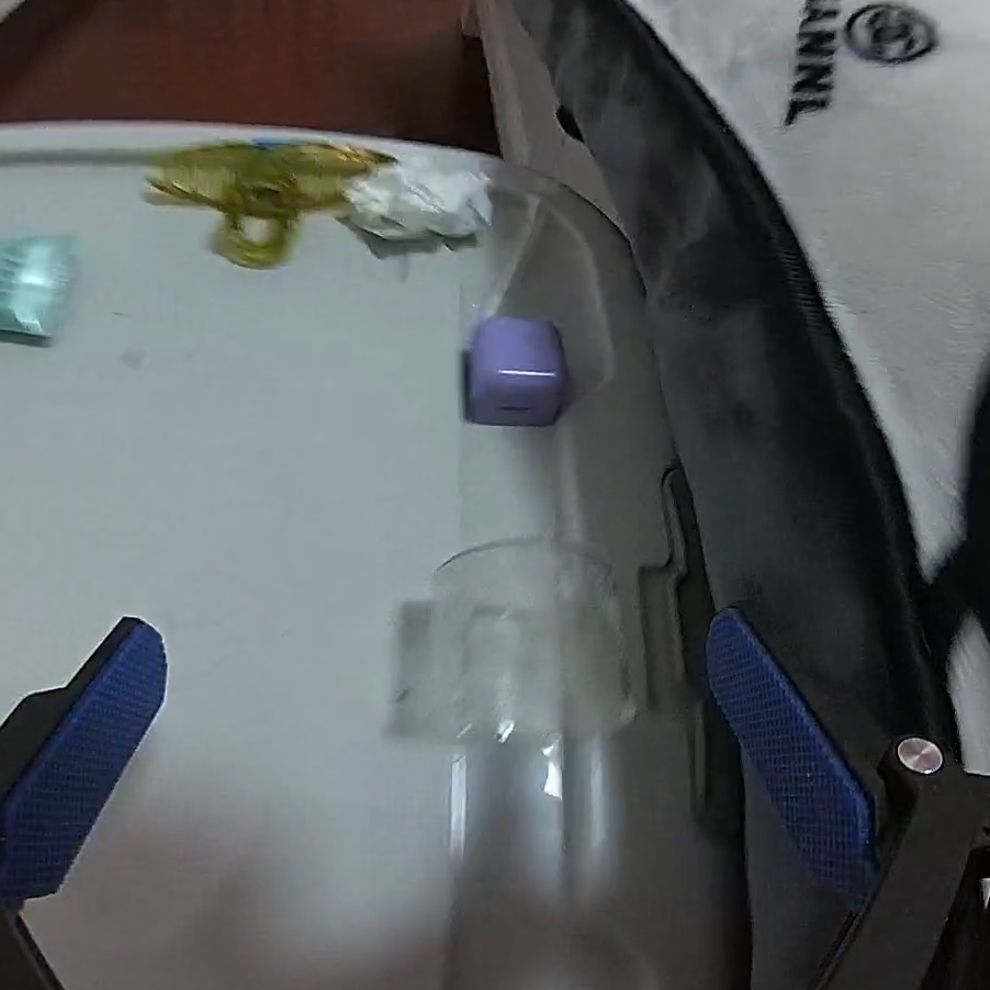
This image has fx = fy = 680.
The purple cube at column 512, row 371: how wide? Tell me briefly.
roughly 1.4 inches

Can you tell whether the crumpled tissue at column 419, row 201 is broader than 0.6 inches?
Yes

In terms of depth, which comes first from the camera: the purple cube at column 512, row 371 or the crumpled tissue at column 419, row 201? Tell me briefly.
The purple cube, I think.

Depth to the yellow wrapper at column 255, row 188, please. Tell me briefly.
9.9 inches or so.

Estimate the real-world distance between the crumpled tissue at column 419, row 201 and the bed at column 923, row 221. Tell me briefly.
About 7.2 inches apart.

